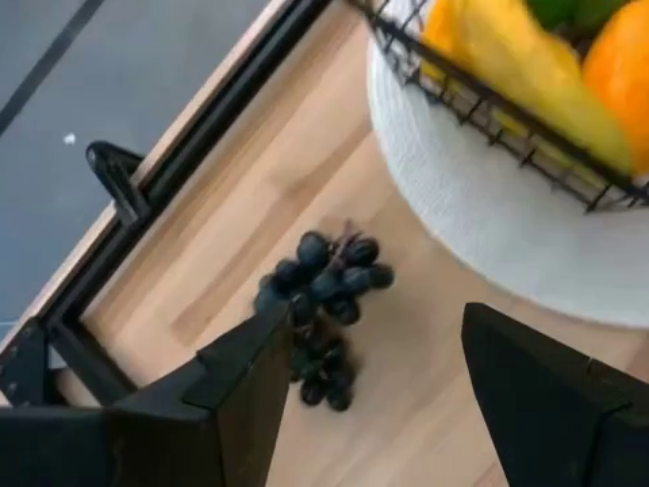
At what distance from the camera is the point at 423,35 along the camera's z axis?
27.5 cm

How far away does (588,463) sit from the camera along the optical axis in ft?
0.196

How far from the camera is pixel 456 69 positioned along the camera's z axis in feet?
0.760

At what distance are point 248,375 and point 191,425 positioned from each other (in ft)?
0.061

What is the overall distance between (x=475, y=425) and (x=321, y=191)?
194 mm

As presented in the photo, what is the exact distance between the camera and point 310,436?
311 millimetres

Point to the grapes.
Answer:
(322, 310)

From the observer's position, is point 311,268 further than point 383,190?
No

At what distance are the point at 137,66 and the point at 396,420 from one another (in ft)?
4.976

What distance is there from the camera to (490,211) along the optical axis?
291mm

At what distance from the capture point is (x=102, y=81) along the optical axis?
1.502m

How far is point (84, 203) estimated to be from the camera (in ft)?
4.849

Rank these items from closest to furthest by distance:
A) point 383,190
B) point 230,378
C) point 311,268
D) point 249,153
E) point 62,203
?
point 230,378, point 311,268, point 383,190, point 249,153, point 62,203

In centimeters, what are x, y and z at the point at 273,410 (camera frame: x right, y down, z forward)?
(-1.0, 3.4, 8.8)

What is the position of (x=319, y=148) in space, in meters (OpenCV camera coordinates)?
(-0.003, -0.072, 0.334)

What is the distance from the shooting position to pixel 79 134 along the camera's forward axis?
1510mm

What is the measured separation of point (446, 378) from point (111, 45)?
1643 millimetres

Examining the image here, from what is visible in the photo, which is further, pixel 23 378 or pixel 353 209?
pixel 23 378
